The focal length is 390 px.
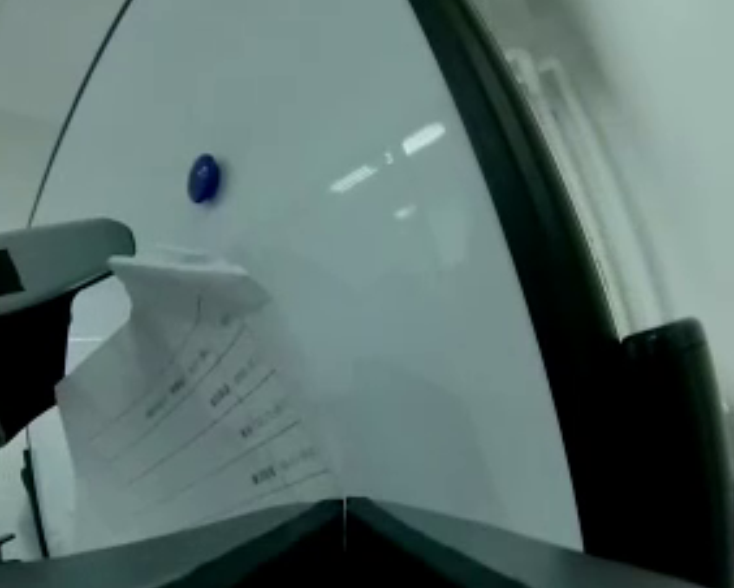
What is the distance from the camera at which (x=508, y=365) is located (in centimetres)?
11.0

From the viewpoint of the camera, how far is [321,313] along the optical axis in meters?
0.154

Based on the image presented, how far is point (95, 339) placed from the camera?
1.230 ft

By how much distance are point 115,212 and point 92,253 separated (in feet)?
0.746

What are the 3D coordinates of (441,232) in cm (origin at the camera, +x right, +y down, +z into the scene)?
(2.4, -2.0, 12.8)

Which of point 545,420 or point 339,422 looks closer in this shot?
point 545,420

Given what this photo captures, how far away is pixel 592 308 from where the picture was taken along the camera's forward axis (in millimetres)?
100

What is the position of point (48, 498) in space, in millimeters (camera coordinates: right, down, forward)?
(-662, 424, 613)

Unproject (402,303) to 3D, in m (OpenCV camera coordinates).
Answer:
(0.012, 0.003, 0.134)

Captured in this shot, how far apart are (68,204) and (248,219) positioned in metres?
0.514

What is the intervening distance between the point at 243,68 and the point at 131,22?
0.372 meters

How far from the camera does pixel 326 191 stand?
0.161 meters

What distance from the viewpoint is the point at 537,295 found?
0.353 ft

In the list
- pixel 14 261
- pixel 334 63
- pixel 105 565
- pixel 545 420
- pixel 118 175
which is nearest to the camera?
pixel 105 565

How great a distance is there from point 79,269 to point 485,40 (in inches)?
7.48

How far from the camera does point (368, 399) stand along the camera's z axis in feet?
0.449

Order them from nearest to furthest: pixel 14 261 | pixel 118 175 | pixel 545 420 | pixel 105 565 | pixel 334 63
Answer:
pixel 105 565 → pixel 545 420 → pixel 14 261 → pixel 334 63 → pixel 118 175

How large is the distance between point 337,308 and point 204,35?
0.847 feet

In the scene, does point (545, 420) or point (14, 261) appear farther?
point (14, 261)

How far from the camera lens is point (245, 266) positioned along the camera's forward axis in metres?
0.190

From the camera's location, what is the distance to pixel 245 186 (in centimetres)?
19.8

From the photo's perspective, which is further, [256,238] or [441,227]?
[256,238]

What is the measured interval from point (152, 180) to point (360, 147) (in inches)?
8.56
